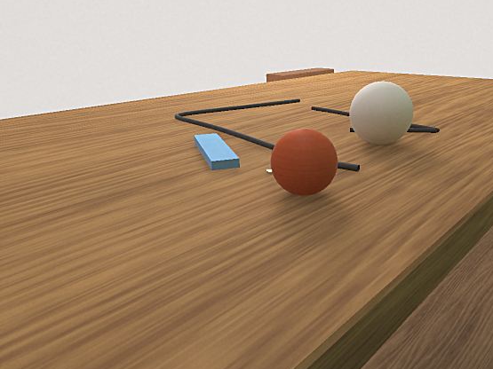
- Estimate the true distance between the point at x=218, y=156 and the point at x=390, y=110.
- 15 cm
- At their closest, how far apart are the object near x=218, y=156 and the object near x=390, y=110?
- 11 cm
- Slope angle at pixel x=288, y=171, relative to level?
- 89°
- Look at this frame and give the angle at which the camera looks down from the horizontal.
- 20°
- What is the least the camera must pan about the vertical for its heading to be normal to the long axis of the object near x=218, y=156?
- 75°
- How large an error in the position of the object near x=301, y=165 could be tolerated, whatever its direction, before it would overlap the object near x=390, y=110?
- 10 cm
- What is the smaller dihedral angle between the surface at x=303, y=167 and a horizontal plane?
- 81°
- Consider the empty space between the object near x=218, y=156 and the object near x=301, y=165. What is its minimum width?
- 5 cm
